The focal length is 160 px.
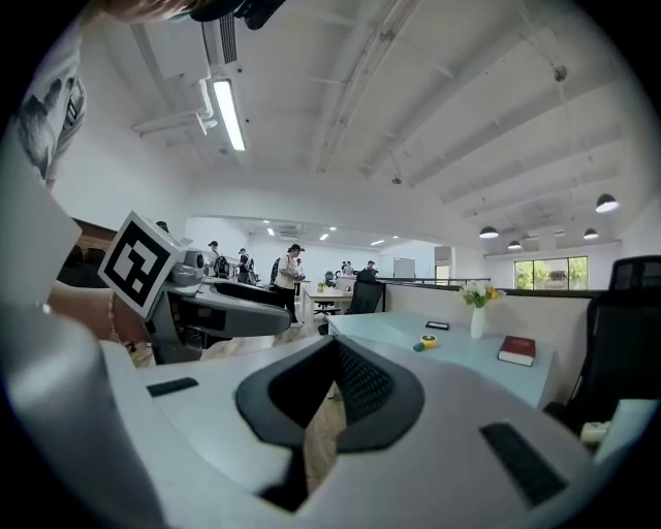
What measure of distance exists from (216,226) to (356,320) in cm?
454.8

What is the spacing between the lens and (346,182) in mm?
3518

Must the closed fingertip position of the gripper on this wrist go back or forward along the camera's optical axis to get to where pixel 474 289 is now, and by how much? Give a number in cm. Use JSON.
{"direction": "forward", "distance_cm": 52.3}

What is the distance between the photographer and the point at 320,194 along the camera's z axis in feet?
11.004

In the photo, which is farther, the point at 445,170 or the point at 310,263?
the point at 310,263

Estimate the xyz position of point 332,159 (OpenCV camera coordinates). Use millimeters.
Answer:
(-71, -2133, 2935)

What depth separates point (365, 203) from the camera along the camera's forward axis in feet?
11.856

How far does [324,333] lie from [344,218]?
101.26 inches

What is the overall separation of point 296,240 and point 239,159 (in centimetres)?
332.6

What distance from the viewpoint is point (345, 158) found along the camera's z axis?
9.965 ft

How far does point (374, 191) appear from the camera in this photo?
12.097 ft

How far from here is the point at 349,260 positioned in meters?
5.590

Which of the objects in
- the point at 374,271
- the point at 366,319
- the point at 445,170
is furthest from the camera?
the point at 445,170

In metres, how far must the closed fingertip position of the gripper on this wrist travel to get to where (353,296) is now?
1.939

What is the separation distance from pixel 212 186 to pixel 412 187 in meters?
4.968

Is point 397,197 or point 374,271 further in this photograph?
point 397,197

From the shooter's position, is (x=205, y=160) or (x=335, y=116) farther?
(x=205, y=160)

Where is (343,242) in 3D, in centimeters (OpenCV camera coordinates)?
(28.0, -67.3, 542.2)

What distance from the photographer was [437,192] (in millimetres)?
3967

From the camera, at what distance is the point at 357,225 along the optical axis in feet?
11.657

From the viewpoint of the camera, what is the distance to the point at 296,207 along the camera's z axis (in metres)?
3.216

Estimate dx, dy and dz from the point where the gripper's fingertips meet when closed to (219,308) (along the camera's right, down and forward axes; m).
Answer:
(-0.089, -0.014, 0.002)

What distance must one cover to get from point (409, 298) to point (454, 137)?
10.794 ft

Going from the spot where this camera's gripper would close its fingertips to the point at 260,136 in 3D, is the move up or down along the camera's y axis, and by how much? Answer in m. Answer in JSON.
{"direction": "up", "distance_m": 2.280}

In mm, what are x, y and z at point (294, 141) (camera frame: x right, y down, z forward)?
(-754, -2242, 2438)

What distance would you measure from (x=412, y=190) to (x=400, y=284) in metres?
3.618

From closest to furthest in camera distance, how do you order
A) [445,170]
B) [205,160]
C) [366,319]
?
[366,319]
[205,160]
[445,170]
